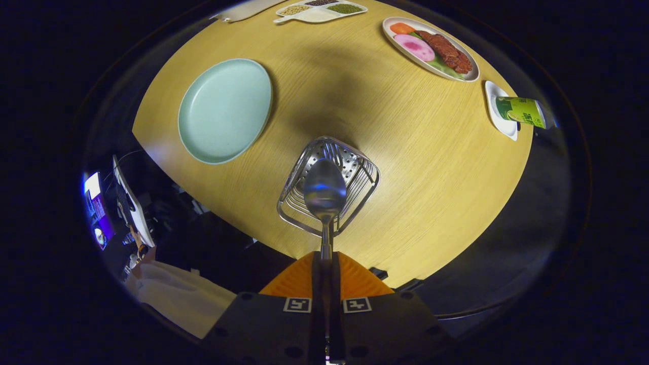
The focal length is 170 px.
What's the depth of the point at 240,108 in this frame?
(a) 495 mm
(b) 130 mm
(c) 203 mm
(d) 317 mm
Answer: c
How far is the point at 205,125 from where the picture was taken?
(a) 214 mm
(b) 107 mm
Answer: a
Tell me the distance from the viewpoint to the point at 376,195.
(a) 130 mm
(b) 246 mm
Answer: b
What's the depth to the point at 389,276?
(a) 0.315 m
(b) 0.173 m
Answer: a
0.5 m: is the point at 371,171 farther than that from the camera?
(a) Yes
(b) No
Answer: b
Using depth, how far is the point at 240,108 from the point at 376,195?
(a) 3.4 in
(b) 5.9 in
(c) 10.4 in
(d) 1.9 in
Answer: c
